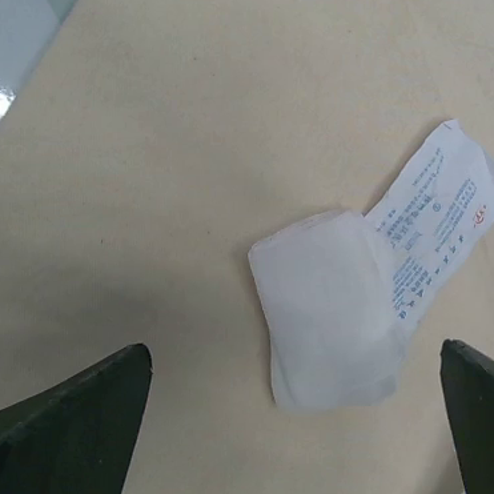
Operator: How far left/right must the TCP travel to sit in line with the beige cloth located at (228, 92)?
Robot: left by 0.025 meters
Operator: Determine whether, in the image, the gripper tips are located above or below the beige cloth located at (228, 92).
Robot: below
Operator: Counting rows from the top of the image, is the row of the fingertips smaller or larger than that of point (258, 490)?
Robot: smaller
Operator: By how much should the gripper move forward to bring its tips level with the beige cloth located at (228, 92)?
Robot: 0.084 meters
